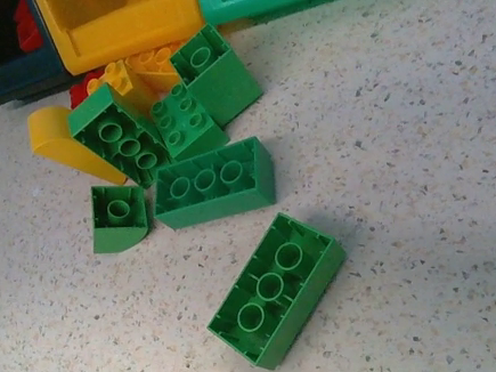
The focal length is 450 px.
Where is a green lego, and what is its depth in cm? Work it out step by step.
Location: (275, 294)
Edges: (244, 270), (310, 312)
Span in the image = sqrt((310 - 244)**2 + (312 - 270)**2) = 78 px
True span ~ 3.6 cm
Distance = focal length * true span / span in the image = 450 * 3.6 / 78 = 20.8 cm
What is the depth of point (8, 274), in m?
0.34
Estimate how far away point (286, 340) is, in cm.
19.8
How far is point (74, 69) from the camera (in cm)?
32.6
